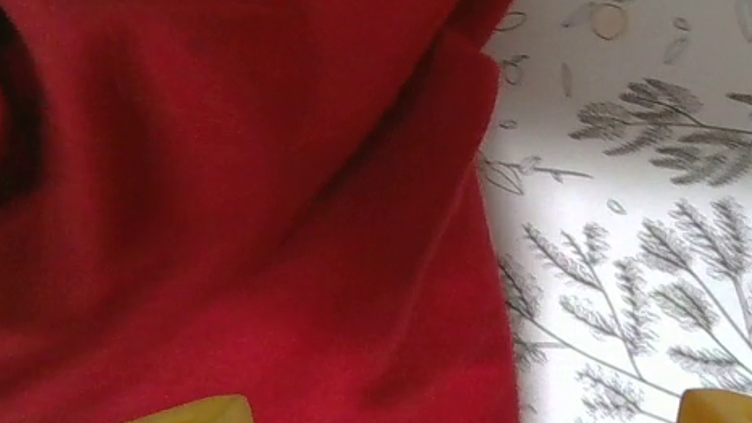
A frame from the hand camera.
Left or right: where is the red t-shirt located at (229,167) relative to the jaws?
Answer: left
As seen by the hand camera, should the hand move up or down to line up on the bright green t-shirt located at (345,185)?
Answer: This photo doesn't show any bright green t-shirt.
